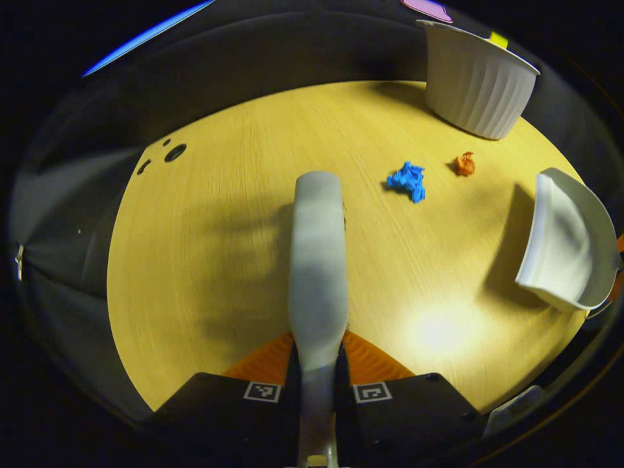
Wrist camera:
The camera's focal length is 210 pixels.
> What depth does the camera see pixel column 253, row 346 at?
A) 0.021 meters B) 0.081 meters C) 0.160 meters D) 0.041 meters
C)
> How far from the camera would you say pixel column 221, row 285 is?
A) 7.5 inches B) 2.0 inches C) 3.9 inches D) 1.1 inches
A)
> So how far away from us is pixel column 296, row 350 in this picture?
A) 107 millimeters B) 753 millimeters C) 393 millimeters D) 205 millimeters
A)
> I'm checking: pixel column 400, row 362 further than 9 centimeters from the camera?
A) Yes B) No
A)
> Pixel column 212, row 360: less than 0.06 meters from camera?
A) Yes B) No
B)
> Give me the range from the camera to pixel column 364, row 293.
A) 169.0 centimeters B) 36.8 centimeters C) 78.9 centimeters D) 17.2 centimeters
D)
